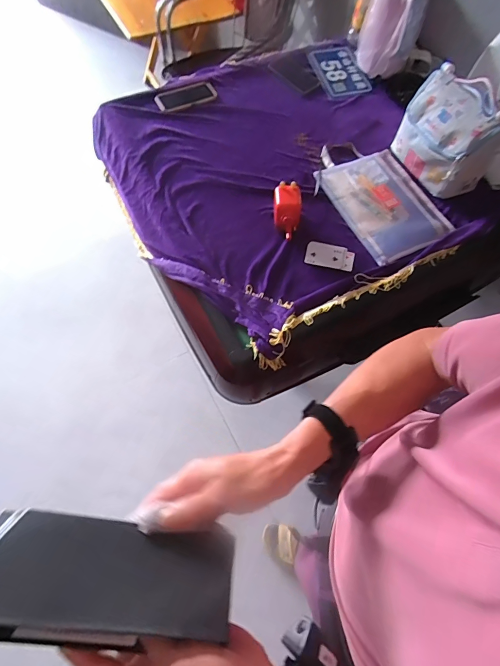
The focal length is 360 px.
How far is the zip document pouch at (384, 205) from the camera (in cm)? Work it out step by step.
Edges: (324, 146), (409, 254)
Real size ≈ 35.9 cm
Apparent size = √((409 - 324)² + (254 - 146)²) = 137 px
Distance = focal length · real size / apparent size = 360 · 35.9 / 137 = 94.3 cm
